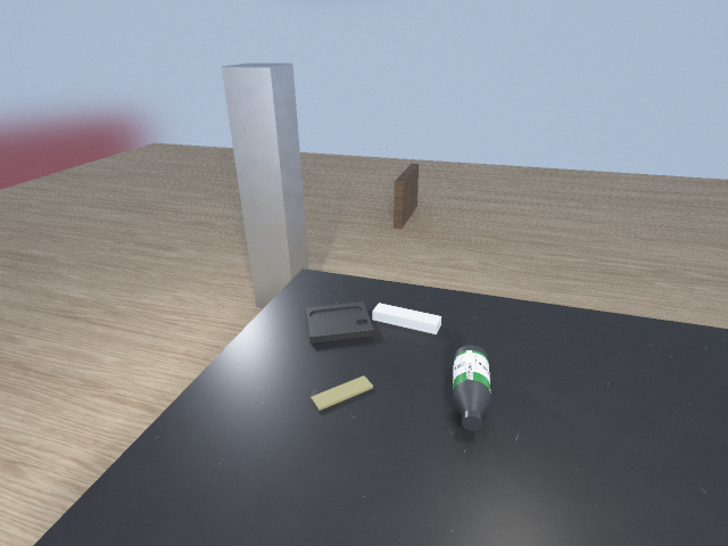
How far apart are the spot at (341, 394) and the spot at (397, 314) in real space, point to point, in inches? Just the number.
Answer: 10
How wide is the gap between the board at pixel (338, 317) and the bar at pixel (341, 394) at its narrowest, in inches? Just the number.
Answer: 5
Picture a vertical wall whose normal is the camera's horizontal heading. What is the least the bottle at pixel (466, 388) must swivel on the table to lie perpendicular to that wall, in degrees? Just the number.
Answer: 11
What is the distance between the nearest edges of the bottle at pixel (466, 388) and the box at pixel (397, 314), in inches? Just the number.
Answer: 5
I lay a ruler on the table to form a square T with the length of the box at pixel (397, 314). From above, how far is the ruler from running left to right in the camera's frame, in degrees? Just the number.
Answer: 66
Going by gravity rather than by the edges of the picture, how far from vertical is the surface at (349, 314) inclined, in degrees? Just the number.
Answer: 85
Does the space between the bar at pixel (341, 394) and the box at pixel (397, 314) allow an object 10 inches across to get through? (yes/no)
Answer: no
